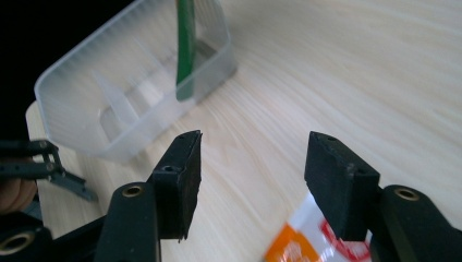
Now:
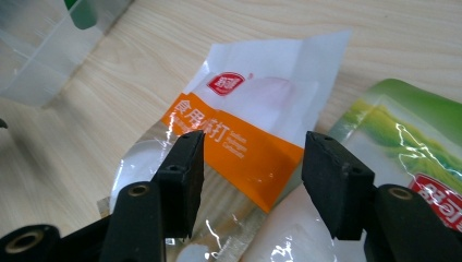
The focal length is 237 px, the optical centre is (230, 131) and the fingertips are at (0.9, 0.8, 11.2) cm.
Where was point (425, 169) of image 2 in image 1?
out of view
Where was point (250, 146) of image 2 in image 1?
out of view
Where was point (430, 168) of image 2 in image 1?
out of view
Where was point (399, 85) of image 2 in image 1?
out of view
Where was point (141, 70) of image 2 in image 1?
[233, 163]
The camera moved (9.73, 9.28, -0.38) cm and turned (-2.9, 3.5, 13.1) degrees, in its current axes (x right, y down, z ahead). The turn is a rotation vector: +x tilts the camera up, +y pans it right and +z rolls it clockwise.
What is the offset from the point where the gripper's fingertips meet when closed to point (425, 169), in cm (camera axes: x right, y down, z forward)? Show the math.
In image 1: out of view, so can't triangulate
Depth ≈ 12.4 cm
Right of the camera = (x − centre x) × depth / focal length = (425 − 230) × 12.4 / 237 = 10.2 cm
Down from the camera = (y − centre y) × depth / focal length = (169 − 131) × 12.4 / 237 = 2.0 cm
Offset = (right, down, depth) − fingertips = (10.2, 2.0, 12.4) − (0.9, 0.8, 11.2) = (9.3, 1.2, 1.2) cm
Between the fingers? no
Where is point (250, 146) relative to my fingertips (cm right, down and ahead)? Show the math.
In image 1: out of view, so can't triangulate
Depth ≈ 14.8 cm
Right of the camera = (x − centre x) × depth / focal length = (250 − 230) × 14.8 / 237 = 1.2 cm
Down from the camera = (y − centre y) × depth / focal length = (146 − 131) × 14.8 / 237 = 0.9 cm
Offset = (right, down, depth) − fingertips = (1.2, 0.9, 14.8) − (0.9, 0.8, 11.2) = (0.3, 0.1, 3.6) cm
Between the fingers? no
